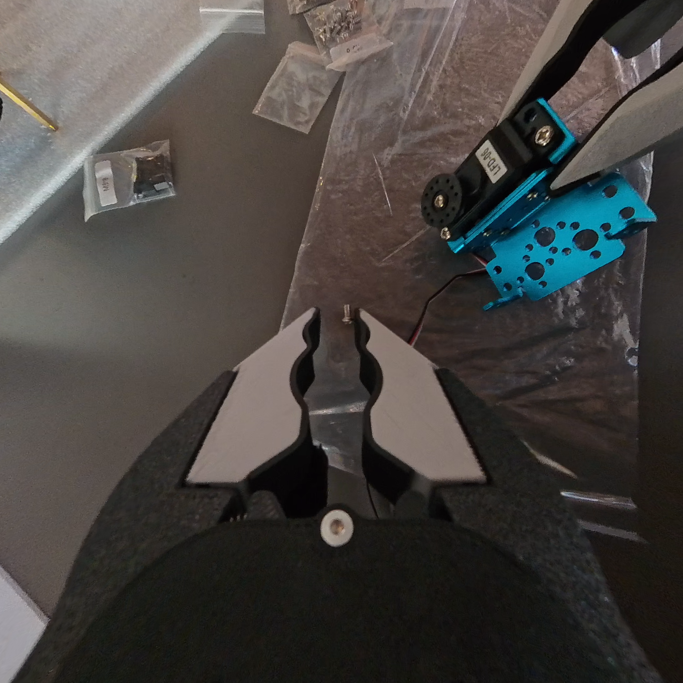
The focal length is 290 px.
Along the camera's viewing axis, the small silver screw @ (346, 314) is 16cm out.
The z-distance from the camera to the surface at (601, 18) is 9cm.
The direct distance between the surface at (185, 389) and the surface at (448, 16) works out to 27cm.
